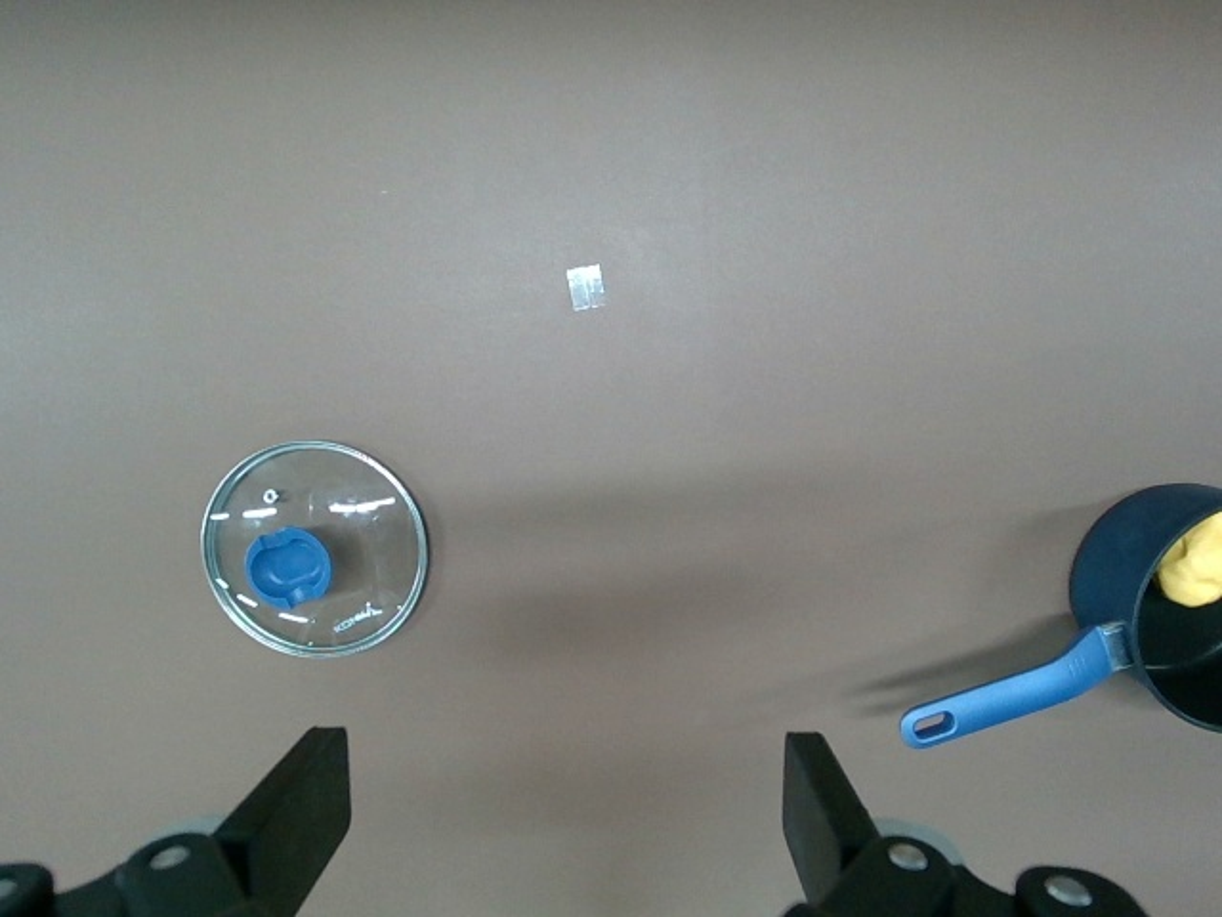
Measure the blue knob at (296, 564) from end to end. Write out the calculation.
Physical size: about 6.0 cm
Opposite edges: (251, 582), (328, 552)
Size in pixels = sqrt((328 - 251)^2 + (582 - 552)^2) = 83 px
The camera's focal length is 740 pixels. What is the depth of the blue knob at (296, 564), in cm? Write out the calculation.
Distance = focal length * physical size / size in pixels = 740 * 6.0 / 83 = 53.5 cm
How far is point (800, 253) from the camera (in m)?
0.539
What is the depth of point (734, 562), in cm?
57.4
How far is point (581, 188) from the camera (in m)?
0.531
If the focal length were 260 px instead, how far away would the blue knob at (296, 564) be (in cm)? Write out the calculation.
Distance = focal length * physical size / size in pixels = 260 * 6.0 / 83 = 18.8 cm
